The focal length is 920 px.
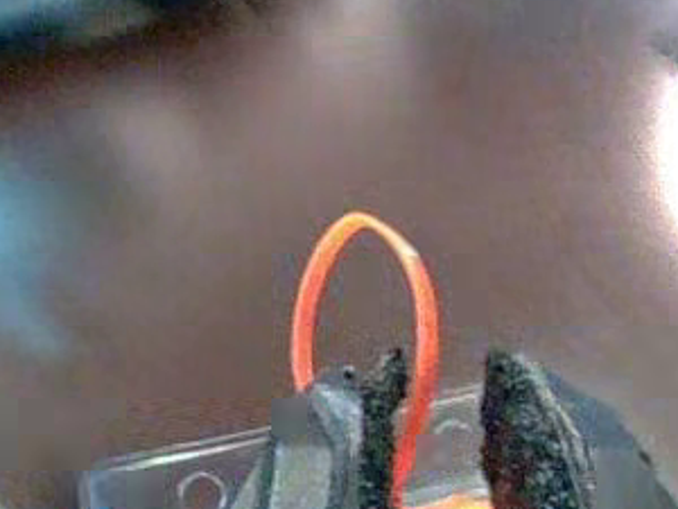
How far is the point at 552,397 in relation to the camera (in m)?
0.094

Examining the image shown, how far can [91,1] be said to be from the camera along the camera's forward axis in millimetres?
469

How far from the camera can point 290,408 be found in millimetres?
91

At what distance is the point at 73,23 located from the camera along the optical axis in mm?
470

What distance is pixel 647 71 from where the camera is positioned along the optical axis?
10.81 inches

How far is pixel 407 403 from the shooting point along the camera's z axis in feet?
0.408

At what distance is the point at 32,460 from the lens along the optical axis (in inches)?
7.69

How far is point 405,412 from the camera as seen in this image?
0.122 meters

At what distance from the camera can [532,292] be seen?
0.674 ft
